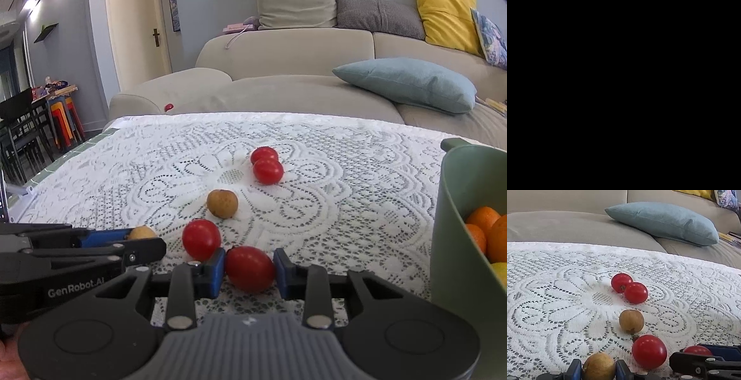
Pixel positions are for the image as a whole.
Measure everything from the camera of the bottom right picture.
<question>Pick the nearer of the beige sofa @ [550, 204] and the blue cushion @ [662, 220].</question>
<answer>blue cushion</answer>
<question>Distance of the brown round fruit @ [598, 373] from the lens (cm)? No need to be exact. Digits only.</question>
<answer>13</answer>
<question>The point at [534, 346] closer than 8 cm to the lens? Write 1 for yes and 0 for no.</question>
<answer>0</answer>
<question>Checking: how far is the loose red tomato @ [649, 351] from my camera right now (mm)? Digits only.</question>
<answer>165</answer>
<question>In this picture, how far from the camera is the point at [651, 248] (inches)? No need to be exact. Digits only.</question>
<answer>25</answer>
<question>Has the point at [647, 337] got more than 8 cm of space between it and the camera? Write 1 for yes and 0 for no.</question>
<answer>1</answer>
